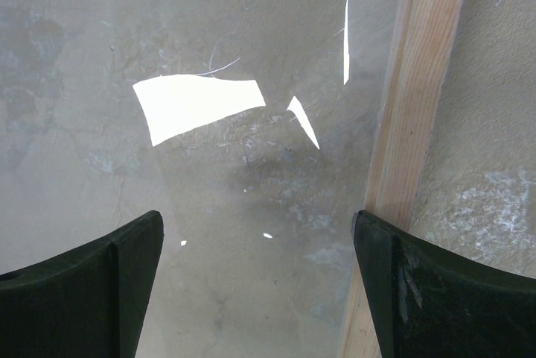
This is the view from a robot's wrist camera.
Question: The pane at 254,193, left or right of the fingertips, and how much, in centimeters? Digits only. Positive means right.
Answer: -0.2

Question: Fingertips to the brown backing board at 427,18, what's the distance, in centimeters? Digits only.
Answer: 10.7

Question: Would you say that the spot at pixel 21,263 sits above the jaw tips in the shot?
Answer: no

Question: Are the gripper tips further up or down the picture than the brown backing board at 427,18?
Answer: down

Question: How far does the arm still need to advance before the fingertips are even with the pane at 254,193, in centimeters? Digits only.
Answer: 2.6

